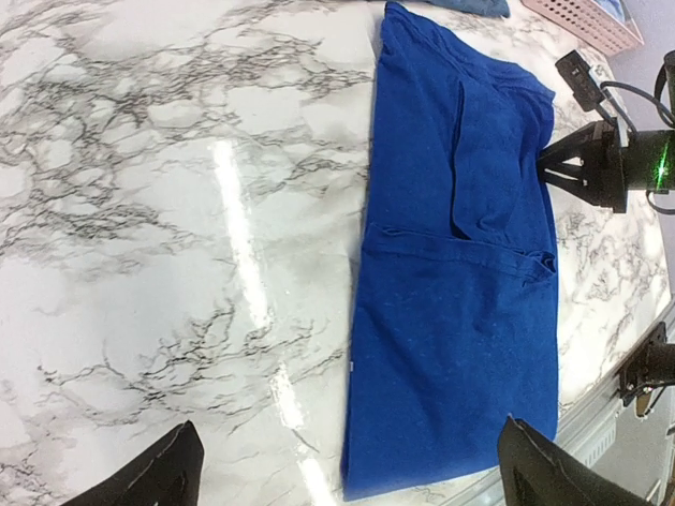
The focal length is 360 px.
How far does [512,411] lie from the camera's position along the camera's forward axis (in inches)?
11.33

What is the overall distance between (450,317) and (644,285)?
0.43 meters

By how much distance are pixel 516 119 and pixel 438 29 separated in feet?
0.40

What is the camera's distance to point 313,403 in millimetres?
240

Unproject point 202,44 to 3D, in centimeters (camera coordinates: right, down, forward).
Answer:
(-10.6, -16.3, 23.8)

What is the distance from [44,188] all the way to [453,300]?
31.8cm

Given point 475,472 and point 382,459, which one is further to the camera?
point 475,472

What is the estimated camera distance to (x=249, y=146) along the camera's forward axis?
24.4cm

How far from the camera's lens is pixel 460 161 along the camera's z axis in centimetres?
29.4

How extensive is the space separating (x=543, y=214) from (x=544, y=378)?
167 millimetres

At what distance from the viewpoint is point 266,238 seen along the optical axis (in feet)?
0.79

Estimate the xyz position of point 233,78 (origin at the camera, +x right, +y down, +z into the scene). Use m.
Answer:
(-0.079, -0.131, 0.245)

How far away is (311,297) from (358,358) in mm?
55

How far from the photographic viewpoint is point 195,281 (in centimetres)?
22.2

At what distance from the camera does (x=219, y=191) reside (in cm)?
23.4

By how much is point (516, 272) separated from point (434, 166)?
0.12 m

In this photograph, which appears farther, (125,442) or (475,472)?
(475,472)

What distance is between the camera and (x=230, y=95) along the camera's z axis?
0.796 ft

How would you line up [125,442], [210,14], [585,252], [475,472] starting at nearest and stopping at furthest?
[125,442], [210,14], [475,472], [585,252]

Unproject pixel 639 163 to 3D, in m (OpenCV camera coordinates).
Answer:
(0.268, -0.082, 0.238)

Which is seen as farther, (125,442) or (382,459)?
(382,459)

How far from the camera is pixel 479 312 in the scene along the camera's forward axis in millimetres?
287

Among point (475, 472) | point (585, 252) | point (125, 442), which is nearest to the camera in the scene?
point (125, 442)
